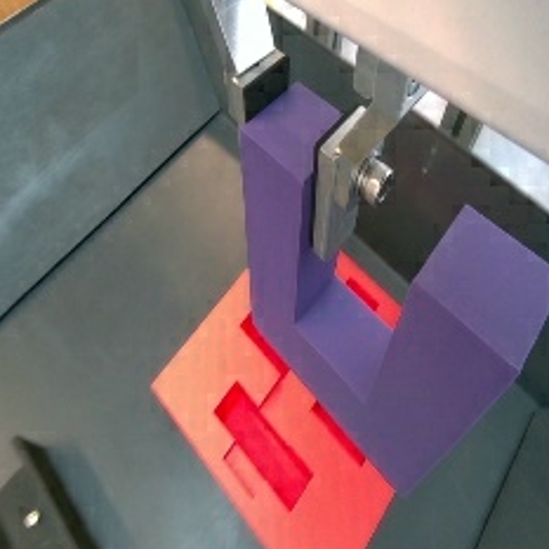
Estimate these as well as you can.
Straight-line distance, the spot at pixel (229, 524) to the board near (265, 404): 4.0 inches.
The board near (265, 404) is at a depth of 14.9 inches.
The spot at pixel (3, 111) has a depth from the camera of 18.1 inches.
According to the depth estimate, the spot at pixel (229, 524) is 14.9 inches from the camera.
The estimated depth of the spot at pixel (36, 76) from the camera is 18.7 inches.
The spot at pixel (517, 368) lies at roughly 3.6 inches from the camera.
